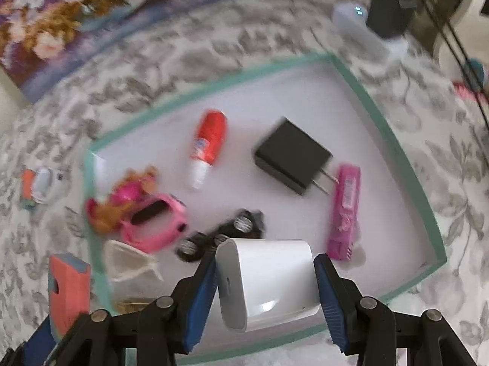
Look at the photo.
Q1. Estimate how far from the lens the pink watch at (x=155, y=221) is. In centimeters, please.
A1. The depth is 19.7cm.

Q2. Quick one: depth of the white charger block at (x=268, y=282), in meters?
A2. Its depth is about 0.096m.

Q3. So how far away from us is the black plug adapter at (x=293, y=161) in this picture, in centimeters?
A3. Somewhere near 17.3cm.

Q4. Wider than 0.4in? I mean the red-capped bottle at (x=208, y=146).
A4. yes

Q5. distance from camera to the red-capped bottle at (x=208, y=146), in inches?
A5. Somewhere near 7.6in.

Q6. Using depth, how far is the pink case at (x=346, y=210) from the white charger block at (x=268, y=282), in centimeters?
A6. ~10.5cm

